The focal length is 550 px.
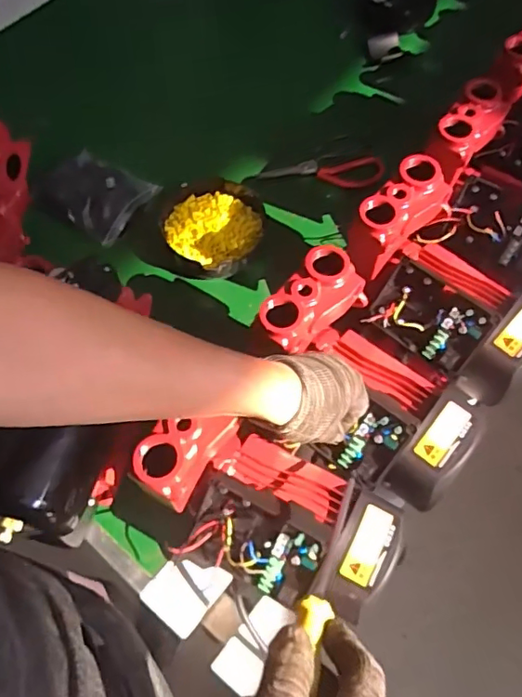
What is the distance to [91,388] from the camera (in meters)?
0.33

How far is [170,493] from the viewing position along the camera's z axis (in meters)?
0.45

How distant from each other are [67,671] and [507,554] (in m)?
1.17

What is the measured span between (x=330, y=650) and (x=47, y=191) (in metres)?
0.72

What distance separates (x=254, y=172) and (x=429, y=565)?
3.145 feet

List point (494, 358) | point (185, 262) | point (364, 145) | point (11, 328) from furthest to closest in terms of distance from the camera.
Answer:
point (364, 145), point (185, 262), point (494, 358), point (11, 328)

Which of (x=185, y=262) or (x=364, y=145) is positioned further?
(x=364, y=145)

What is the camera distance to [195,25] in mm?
1174

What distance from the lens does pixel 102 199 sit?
2.569ft

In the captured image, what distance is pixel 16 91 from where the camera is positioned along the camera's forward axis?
121.4cm

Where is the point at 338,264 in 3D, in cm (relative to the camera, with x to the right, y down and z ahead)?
(7.6, -8.2, 53.9)

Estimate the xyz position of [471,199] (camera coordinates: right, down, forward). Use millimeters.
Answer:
(252, -178, 659)

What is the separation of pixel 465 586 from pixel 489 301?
88.6cm

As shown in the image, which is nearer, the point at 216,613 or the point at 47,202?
the point at 216,613

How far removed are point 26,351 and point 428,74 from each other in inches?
33.05

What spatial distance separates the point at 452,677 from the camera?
1183 millimetres

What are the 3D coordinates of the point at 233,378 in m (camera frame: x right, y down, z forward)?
(-0.020, 0.022, 0.398)

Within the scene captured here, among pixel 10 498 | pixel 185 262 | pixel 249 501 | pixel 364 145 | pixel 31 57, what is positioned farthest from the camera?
pixel 31 57

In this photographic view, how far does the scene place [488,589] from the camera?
1.22 m

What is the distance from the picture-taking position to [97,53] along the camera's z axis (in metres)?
1.14

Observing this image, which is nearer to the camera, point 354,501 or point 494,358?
point 354,501

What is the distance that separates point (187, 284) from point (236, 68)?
888 mm

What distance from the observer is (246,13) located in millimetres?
1214
